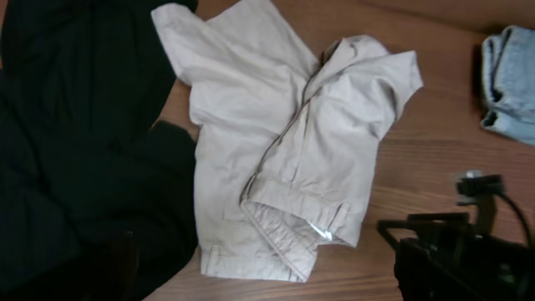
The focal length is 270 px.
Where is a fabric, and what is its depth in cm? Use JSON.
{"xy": [296, 116], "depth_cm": 46.8}
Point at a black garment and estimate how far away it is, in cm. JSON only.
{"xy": [97, 171], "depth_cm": 40.3}
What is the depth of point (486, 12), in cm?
54.4
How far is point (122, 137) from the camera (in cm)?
42.2
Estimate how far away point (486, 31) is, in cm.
60.0
